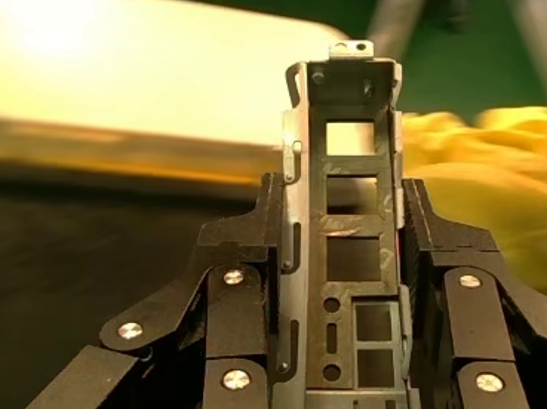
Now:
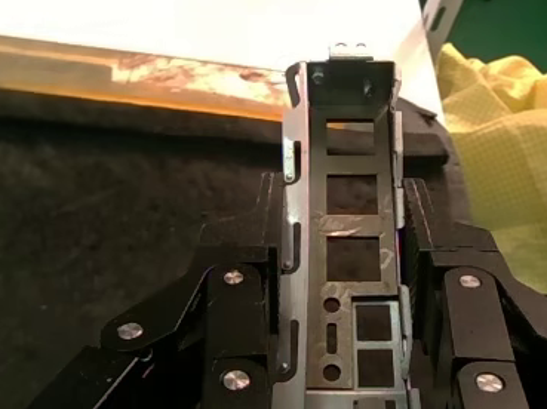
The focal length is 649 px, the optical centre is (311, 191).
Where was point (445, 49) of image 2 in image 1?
hidden
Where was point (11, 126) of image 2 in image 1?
[32, 192]
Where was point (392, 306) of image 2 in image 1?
moved
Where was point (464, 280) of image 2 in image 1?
on the gripper
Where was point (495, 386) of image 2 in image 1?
on the gripper
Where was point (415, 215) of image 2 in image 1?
on the gripper
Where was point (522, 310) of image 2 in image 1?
on the gripper
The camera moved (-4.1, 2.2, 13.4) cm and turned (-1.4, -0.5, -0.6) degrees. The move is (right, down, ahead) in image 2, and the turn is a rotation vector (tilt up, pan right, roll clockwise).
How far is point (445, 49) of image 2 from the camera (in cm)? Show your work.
In image 1: hidden, so can't triangulate
Estimated depth ≈ 60.5 cm
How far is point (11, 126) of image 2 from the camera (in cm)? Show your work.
In image 1: (32, 192)
Lens distortion: small
With the camera's turn undone = (32, 192) rotated by (1.4, 0.5, 0.6) degrees = (39, 173)
Parallax in y = 173 − 126 = 47 px
Pixels from centre = 173 − 191 = -18 px
Depth = (focal length × move down − pixels from centre × move ahead) / parallax = (649 × 2.2 − (-18) × 13.4) / 47 = (1427.8 − (-241.2)) / 47 = 1669 / 47 = 35.5 cm
